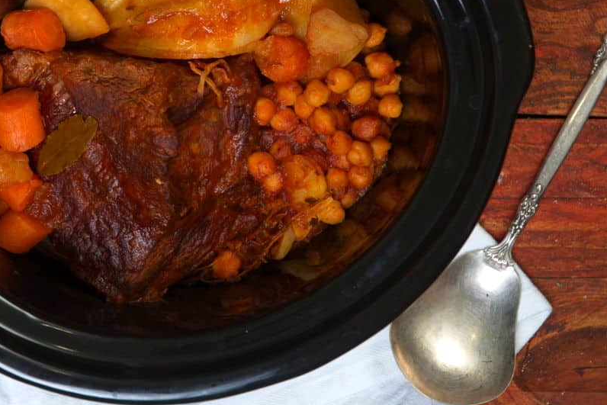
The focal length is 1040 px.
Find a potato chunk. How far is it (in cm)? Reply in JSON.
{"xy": [67, 5], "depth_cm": 50.5}
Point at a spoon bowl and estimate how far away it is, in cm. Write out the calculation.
Location: (460, 332)
Opposite edges: (433, 398), (490, 261)
Span in pixels = √((490 − 433)² + (398 − 261)²) = 148 px
Real span ≈ 8.3 cm
Depth = focal length × real span / span in pixels = 1040 × 8.3 / 148 = 58.3 cm
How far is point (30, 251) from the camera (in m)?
0.52
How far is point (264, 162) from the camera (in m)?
0.53
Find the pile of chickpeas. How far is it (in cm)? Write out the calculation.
Location: (328, 133)
Opposite edges: (273, 254), (385, 31)
Span in pixels = √((385 − 273)² + (254 − 31)²) = 250 px
Real span ≈ 12.8 cm
Depth = focal length × real span / span in pixels = 1040 × 12.8 / 250 = 53.2 cm
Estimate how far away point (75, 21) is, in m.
0.51
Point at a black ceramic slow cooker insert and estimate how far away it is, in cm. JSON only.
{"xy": [271, 303], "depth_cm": 48.8}
